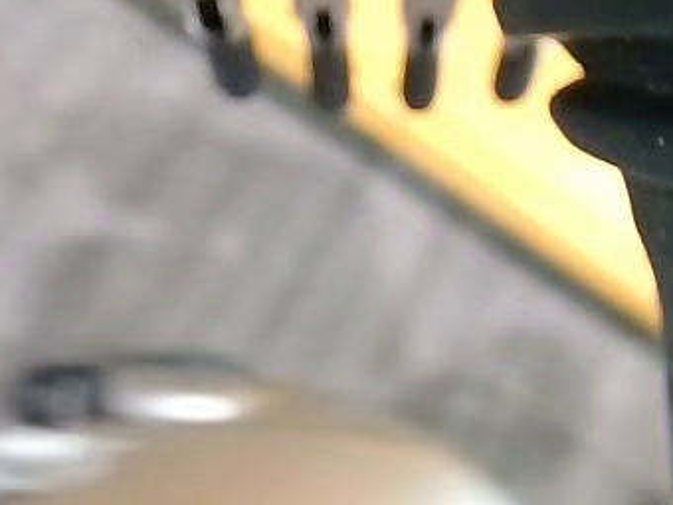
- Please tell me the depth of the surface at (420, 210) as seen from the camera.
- Somewhere near 0.626m.
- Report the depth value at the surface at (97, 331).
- Its depth is about 0.521m.
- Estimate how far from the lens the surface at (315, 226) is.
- About 0.590m.
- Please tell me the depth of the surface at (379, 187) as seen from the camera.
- It's roughly 0.615m from the lens.
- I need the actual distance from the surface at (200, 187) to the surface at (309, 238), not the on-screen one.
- Approximately 0.115m.
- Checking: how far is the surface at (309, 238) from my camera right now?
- 0.587m.
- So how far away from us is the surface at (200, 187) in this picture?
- It's about 0.565m away.
